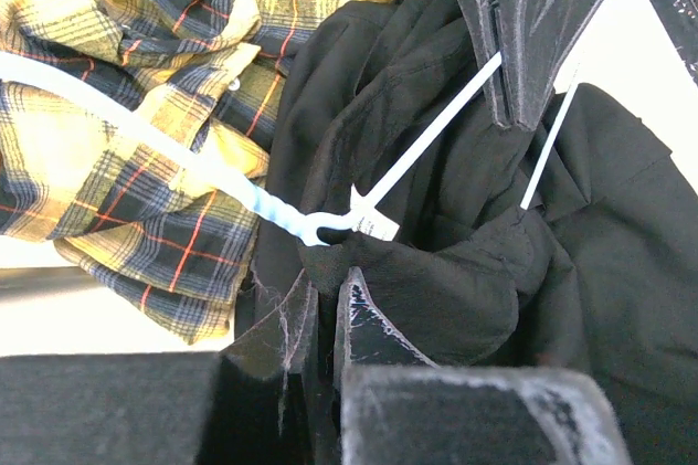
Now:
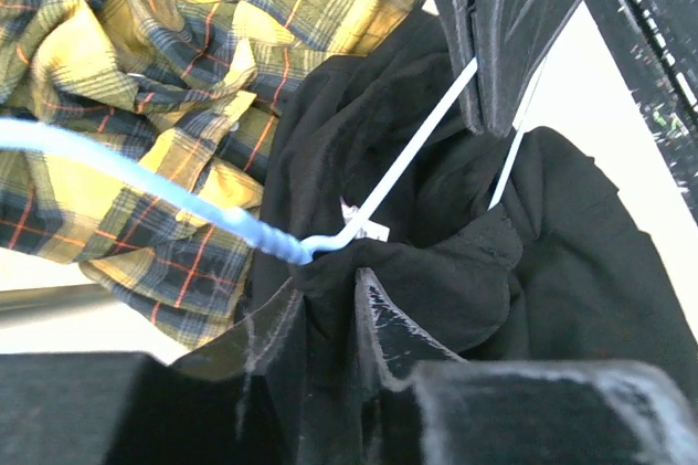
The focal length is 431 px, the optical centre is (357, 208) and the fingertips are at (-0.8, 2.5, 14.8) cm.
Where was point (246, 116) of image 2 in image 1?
[248, 74]
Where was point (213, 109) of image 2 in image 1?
[211, 64]
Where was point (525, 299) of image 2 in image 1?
[576, 274]
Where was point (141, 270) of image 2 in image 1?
[129, 249]
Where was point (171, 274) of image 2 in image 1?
[164, 253]
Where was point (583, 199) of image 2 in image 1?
[633, 163]
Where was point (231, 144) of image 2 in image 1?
[231, 104]
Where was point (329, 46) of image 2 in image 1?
out of view
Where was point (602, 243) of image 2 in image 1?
[657, 212]
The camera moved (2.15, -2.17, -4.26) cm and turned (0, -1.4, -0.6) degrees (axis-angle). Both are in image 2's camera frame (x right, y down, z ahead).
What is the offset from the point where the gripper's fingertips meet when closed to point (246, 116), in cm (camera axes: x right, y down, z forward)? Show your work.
Match in image 1: (248, 74)
Lens distortion: small
Corrected for the turn = (248, 74) rotated by (0, 1.4, 0.6) degrees = (261, 74)
Disparity in y = 74 - 116 = -42 px
Pixels from centre = 74 - 208 = -134 px
Depth = (focal length × move down - pixels from centre × move ahead) / disparity = (431 × (-2.17) - (-134) × (-4.26)) / (-42) = (-935.27 - 570.84) / (-42) = -1506.11 / (-42) = 35.9 cm
Right of the camera = (x - centre x) × depth / focal length = (246 - 357) × 35.9 / 431 = -9.2 cm
Down from the camera = (y - centre y) × depth / focal length = (116 - 208) × 35.9 / 431 = -7.7 cm
Offset = (right, down, depth) - fingertips = (-9.2, -7.7, 35.9) - (-0.8, 2.5, 14.8) = (-8.4, -10.2, 21.1) cm
Between the fingers? no
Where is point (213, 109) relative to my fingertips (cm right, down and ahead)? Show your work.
Match in image 1: (211, 64)
Lens distortion: small
Corrected for the turn = (211, 64) rotated by (0, 1.4, 0.6) degrees = (224, 64)
Disparity in y = 64 - 109 = -45 px
Pixels from centre = 64 - 208 = -144 px
Depth = (focal length × move down - pixels from centre × move ahead) / disparity = (431 × (-2.17) - (-144) × (-4.26)) / (-45) = (-935.27 - 613.44) / (-45) = -1548.71 / (-45) = 34.4 cm
Right of the camera = (x - centre x) × depth / focal length = (213 - 357) × 34.4 / 431 = -11.5 cm
Down from the camera = (y - centre y) × depth / focal length = (109 - 208) × 34.4 / 431 = -7.9 cm
Offset = (right, down, depth) - fingertips = (-11.5, -7.9, 34.4) - (-0.8, 2.5, 14.8) = (-10.7, -10.4, 19.6) cm
Between the fingers? no
